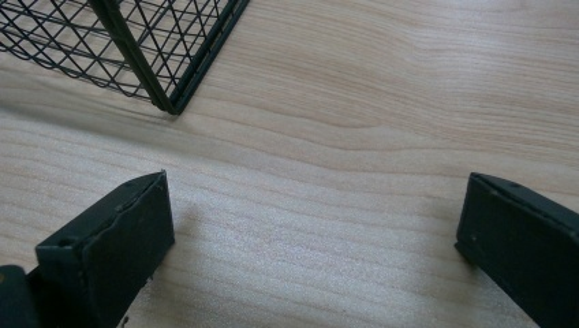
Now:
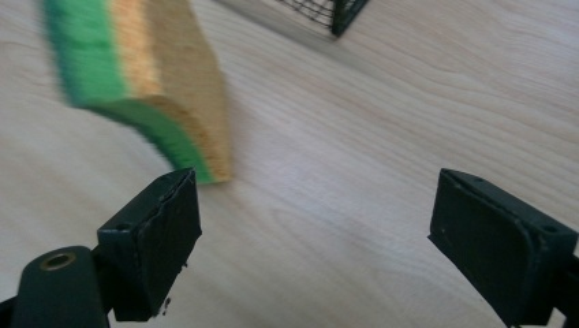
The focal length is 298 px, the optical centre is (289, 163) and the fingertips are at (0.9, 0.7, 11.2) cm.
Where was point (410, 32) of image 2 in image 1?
[289, 80]
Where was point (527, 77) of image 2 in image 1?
[472, 108]
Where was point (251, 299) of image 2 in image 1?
out of view
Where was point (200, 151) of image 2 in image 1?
out of view
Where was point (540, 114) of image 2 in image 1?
[514, 161]
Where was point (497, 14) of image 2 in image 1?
[401, 33]
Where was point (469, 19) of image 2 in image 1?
[367, 46]
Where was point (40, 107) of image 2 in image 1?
out of view
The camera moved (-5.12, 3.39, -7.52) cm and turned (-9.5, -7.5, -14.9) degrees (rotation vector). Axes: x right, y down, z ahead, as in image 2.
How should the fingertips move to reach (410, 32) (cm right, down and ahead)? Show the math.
In image 1: (289, 80)
Lens distortion: small
Corrected for the turn = (289, 80) rotated by (9.5, 7.5, 14.9) degrees = (359, 31)
Shift in x = 359 - 410 = -51 px
Pixels from centre = 359 - 289 = 70 px
Depth = (focal length * move right - pixels from centre * move ahead) / shift = (298 * (-5.12) - 70 * (-7.52)) / (-51) = (-1525.76 - (-526.4)) / (-51) = -999.36 / (-51) = 19.6 cm
Right of the camera ~ 8.1 cm
Down from the camera ~ -8.7 cm
Offset = (right, down, depth) - fingertips = (8.1, -8.7, 19.6) - (0.9, 0.7, 11.2) = (7.2, -9.4, 8.4) cm
Would closing now pinch that exact spot? no
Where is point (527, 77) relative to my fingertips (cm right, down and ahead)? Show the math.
In image 1: (472, 108)
Lens distortion: small
Corrected for the turn = (472, 108) rotated by (9.5, 7.5, 14.9) degrees = (555, 109)
Shift in y = 109 - 77 = 32 px
Pixels from centre = 109 - 163 = -54 px
Depth = (focal length * move down - pixels from centre * move ahead) / shift = (298 * 3.39 - (-54) * (-7.52)) / 32 = (1010.22 - 406.08) / 32 = 604.14 / 32 = 18.9 cm
Right of the camera ~ 15.3 cm
Down from the camera ~ -5.5 cm
Offset = (right, down, depth) - fingertips = (15.3, -5.5, 18.9) - (0.9, 0.7, 11.2) = (14.4, -6.2, 7.7) cm
Would closing now pinch that exact spot? no
